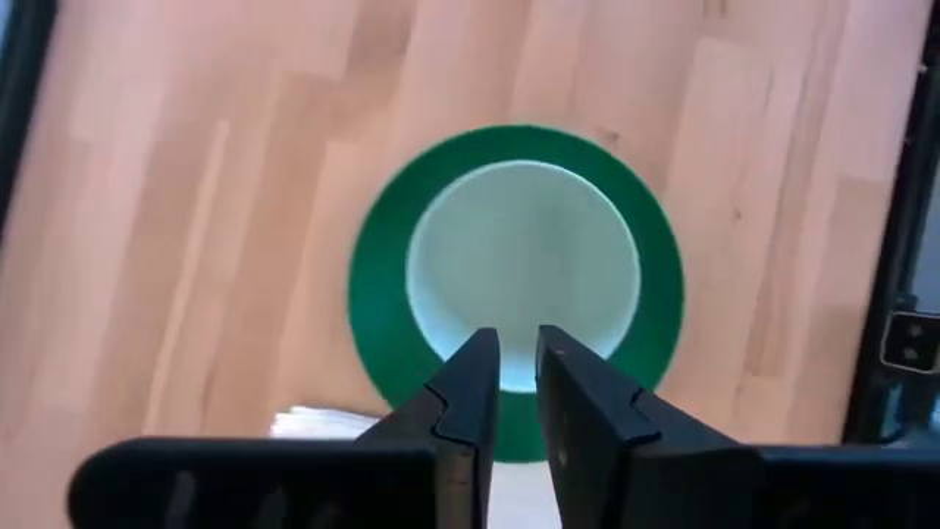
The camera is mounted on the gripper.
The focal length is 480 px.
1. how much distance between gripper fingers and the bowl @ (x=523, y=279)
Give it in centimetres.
27.0
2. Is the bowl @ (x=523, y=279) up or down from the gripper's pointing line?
down
